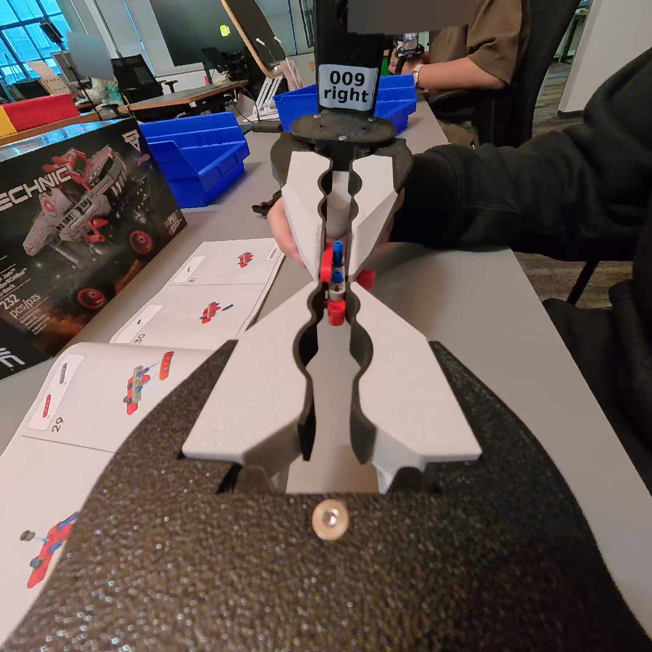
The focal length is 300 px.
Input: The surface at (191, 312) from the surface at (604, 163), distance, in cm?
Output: 39.8
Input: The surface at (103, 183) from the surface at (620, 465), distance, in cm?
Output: 47.9
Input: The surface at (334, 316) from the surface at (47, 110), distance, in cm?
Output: 235.9
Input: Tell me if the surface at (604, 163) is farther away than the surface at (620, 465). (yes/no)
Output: Yes.
